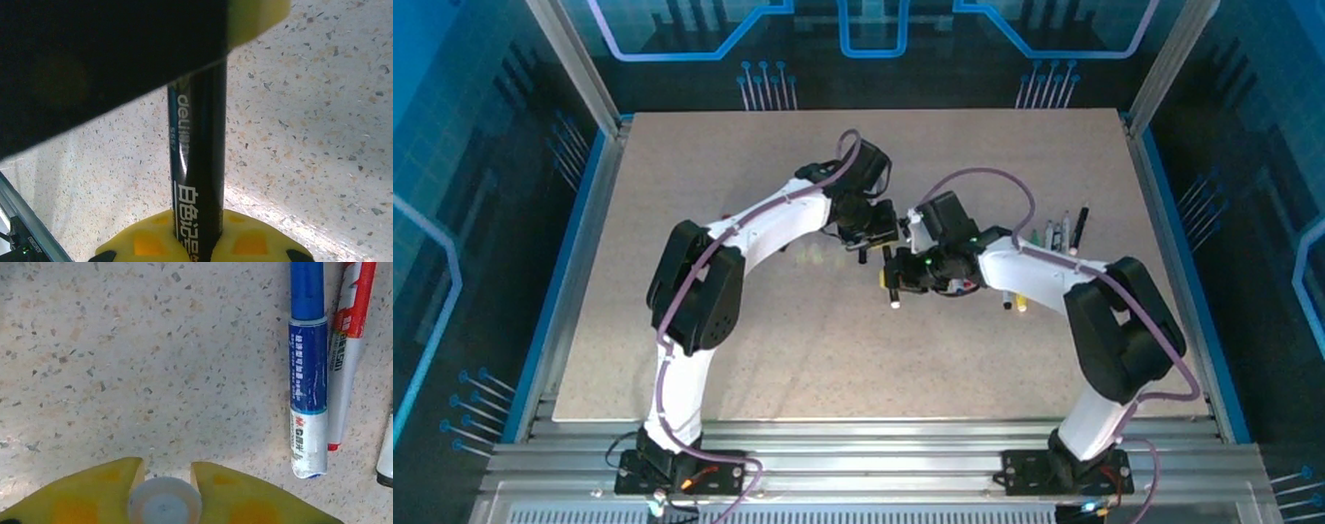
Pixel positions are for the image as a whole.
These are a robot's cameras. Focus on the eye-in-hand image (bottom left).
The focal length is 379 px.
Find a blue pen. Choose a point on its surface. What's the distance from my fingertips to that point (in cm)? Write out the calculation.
Where the fingertips would meet: at (165, 482), depth ≈ 9.3 cm
Blue pen: at (306, 373), depth ≈ 19.2 cm
Ahead = object depth - fingertip depth = 19.2 - 9.3 = 9.9 cm
Right of the fingertips ≈ 7.3 cm
Down from the fingertips ≈ -1.9 cm
Straight-line distance = sqrt(ahead^2 + right^2 + down^2) = sqrt(9.9^2 + 7.3^2 + (-1.9)^2) = 12.4 cm
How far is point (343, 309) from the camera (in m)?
0.202
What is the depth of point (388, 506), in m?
0.297
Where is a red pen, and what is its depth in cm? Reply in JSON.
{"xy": [356, 295], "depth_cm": 19.8}
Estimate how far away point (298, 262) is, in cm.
17.8
